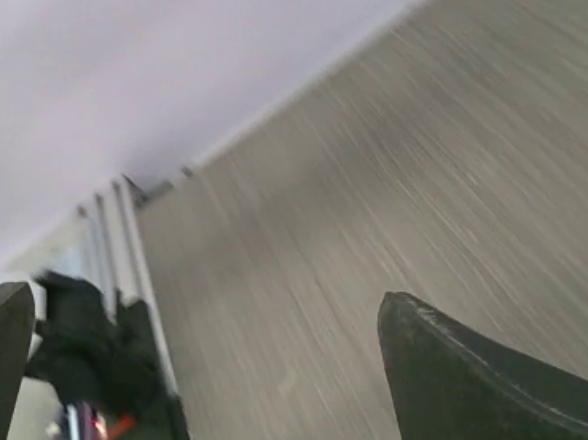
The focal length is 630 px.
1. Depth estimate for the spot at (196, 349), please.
Approx. 57.7 centimetres
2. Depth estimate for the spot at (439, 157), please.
Approx. 57.0 centimetres
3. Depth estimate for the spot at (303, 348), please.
Approx. 52.3 centimetres
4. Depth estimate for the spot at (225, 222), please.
Approx. 65.7 centimetres
